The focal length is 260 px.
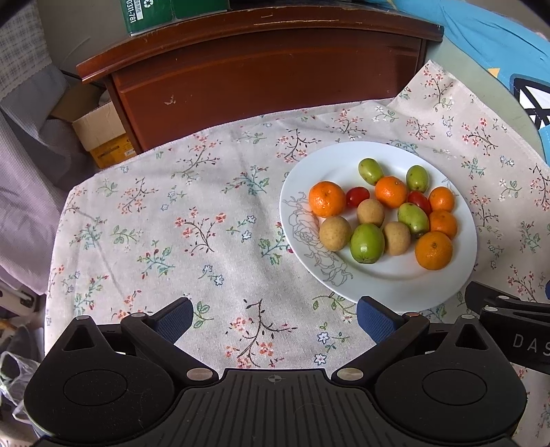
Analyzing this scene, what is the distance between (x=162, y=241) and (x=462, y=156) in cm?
40.1

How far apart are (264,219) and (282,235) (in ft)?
0.080

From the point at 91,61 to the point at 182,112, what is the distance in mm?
145

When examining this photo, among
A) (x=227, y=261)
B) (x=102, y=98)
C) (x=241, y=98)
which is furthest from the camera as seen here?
(x=102, y=98)

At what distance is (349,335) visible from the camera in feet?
0.594

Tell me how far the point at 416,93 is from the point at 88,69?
446 millimetres

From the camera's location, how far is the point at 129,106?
0.256m

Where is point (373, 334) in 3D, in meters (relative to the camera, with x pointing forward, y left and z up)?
(0.114, -0.048, -0.048)

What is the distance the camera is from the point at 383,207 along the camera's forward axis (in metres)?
0.219

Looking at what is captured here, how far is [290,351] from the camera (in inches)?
7.03

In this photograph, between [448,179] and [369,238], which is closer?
[369,238]

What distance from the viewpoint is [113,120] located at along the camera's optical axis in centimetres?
36.1

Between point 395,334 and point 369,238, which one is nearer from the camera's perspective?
point 395,334

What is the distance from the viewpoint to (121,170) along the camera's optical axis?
30.1 centimetres

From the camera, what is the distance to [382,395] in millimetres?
50

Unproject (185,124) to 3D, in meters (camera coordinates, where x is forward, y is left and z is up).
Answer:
(0.306, 0.121, 0.151)

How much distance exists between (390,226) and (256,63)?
0.244 m

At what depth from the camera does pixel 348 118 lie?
339mm

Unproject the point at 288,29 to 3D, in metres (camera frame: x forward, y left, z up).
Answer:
(0.229, -0.015, 0.244)

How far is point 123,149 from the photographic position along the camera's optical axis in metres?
0.426

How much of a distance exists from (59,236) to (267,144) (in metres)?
0.303

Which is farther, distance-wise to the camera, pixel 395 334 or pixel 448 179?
pixel 448 179

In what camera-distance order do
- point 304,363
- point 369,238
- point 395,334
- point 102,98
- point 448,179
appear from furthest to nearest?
point 102,98
point 448,179
point 369,238
point 304,363
point 395,334
